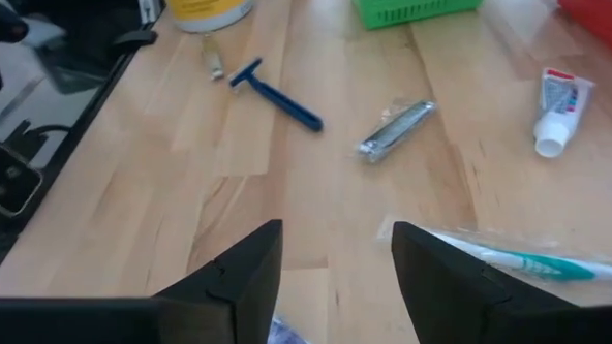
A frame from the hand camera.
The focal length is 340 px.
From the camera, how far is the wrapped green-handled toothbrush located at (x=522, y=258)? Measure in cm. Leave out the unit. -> 17.3
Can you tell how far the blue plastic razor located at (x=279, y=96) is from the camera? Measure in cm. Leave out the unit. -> 30.4
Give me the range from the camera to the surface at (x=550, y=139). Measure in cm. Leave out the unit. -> 20.9
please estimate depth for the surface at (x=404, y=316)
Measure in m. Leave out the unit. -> 0.175
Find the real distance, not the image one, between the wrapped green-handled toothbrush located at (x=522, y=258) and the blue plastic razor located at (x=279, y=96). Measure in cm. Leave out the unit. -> 22.2
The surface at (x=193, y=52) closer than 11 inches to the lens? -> No
